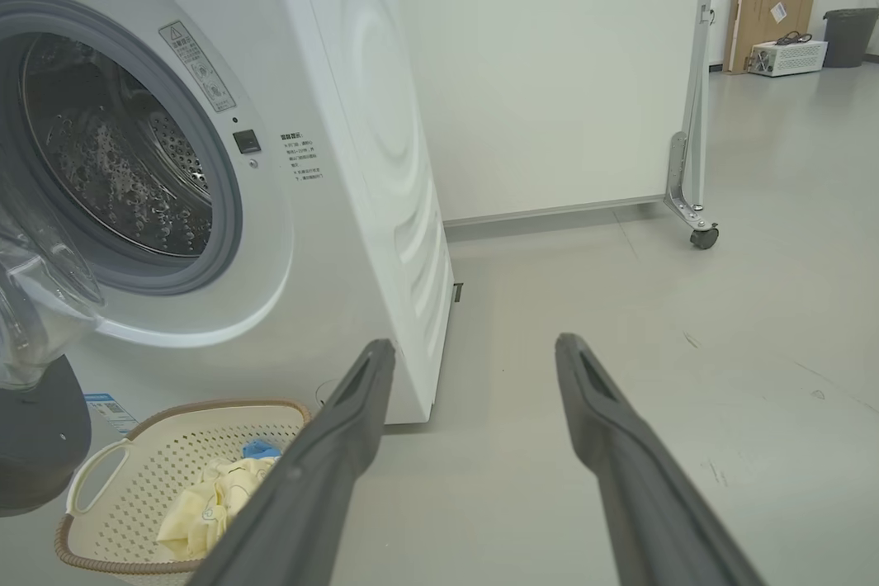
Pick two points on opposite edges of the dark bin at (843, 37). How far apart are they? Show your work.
Real size ≈ 26.5 cm
Edges: (824, 37), (870, 37)
Size in pixels = 870 - 824 = 46 px
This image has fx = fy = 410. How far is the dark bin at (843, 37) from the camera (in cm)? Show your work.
Distance from the camera = focal length × real size / size in pixels = 410 × 26.5 / 46 = 236.2 cm
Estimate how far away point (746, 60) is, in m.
2.411
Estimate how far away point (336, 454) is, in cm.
7.9
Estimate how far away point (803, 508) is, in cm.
49.0
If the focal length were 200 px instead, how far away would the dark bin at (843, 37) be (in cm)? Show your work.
Distance from the camera = focal length × real size / size in pixels = 200 × 26.5 / 46 = 115.2 cm
